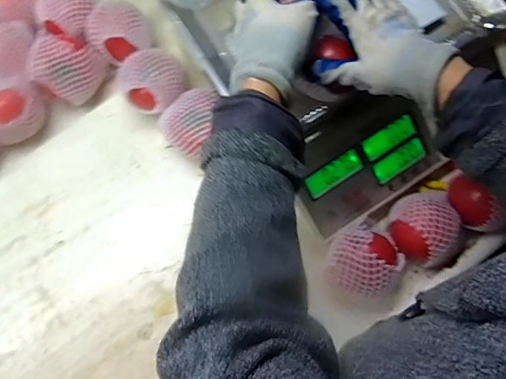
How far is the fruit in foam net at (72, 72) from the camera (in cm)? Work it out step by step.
Endpoints: (31, 46), (101, 86)
Physical size: about 11.1 cm
Size in the image = sqrt((101 - 31)^2 + (86 - 46)^2) = 81 px
Focal length: about 440 px
Distance = focal length * physical size / size in the image = 440 * 11.1 / 81 = 60.3 cm
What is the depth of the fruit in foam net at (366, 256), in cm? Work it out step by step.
Endpoints: (327, 260), (405, 260)
Physical size: about 9.6 cm
Size in the image = 405 - 327 = 78 px
Distance = focal length * physical size / size in the image = 440 * 9.6 / 78 = 54.2 cm
